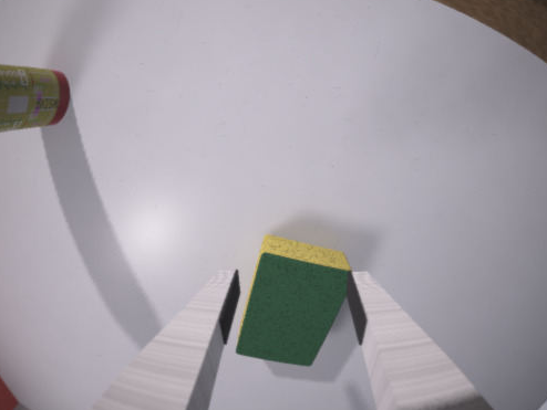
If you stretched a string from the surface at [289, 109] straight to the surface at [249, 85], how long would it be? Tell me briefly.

It comes to 35 mm.

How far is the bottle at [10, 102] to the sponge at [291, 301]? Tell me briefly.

260 mm or so.

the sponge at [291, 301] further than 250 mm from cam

no

